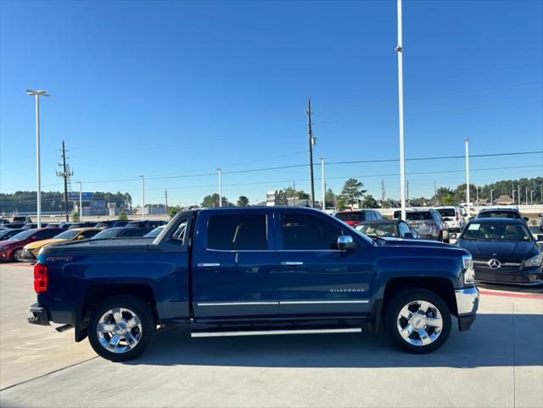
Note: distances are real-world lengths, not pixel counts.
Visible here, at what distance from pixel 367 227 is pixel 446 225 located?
374 inches

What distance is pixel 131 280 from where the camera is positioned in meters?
4.74

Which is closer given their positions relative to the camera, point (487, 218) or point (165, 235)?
point (165, 235)

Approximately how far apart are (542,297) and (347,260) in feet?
18.3

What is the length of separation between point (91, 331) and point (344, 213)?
13782 mm

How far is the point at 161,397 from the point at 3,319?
212 inches

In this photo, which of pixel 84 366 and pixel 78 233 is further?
pixel 78 233

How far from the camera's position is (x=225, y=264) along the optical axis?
4758 mm

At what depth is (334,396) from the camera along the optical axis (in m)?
3.82

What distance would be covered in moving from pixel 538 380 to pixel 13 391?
5.48m

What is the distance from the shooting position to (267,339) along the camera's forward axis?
5.59m

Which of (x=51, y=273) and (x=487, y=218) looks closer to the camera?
(x=51, y=273)

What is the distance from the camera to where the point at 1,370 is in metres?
4.89

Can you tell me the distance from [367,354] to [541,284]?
556 cm

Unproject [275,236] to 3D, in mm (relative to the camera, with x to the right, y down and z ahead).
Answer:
(48, 408, 4941)

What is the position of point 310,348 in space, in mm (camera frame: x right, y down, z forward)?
(507, 1889, 5199)

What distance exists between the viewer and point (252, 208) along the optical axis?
16.9 feet

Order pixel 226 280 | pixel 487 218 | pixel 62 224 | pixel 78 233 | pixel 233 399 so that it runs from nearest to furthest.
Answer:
pixel 233 399
pixel 226 280
pixel 487 218
pixel 78 233
pixel 62 224

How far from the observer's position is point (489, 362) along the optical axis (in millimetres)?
4621

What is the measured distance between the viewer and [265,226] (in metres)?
5.00

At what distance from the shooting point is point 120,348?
4.84m

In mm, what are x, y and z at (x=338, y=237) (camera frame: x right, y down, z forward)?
(820, 407, 4809)

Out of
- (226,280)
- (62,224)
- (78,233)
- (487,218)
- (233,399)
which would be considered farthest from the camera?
(62,224)
